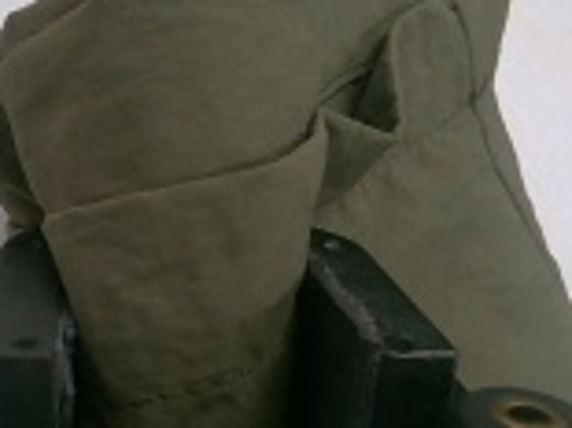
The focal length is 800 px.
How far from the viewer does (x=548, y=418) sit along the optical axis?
77 mm

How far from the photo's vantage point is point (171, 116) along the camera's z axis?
0.076m

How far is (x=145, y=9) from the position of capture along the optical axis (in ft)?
0.248

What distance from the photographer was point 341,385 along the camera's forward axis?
82 millimetres

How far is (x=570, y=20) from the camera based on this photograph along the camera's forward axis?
36.1 cm

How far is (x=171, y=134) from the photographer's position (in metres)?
0.076

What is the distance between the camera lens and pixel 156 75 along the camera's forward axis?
75 millimetres
